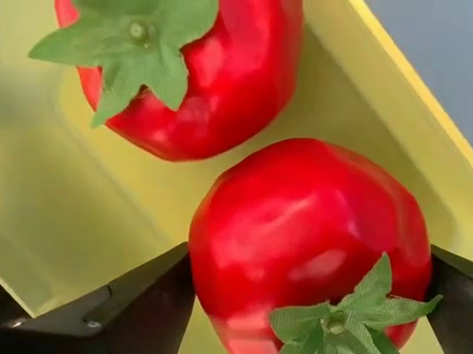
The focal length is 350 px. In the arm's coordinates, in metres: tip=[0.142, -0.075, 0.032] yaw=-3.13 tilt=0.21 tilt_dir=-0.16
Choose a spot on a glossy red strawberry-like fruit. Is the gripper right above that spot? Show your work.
Glossy red strawberry-like fruit: at (309, 253)
Spot straight below the gripper: (296, 258)
Offset right in the picture: about 0.006 m
Offset up in the picture: about 0.018 m
Picture right, in the arm's axes = (cos(yaw), sin(yaw)) = (cos(-3.13), sin(-3.13)) = (-1.000, -0.012)
Picture up, in the arm's axes = (-sin(yaw), cos(yaw)) = (0.012, -1.000)
Move = offset right * picture right + offset up * picture up = 0.006 * (-1.000, -0.012) + 0.018 * (0.012, -1.000) = (-0.006, -0.018) m
Goal = tip + move = (0.142, -0.075) + (-0.006, -0.018) = (0.136, -0.093) m
Length of the move = sqrt((-0.006)^2 + (-0.018)^2) = 0.019 m
Lined up (within 0.02 m)? 0.019 < 0.02, so yes
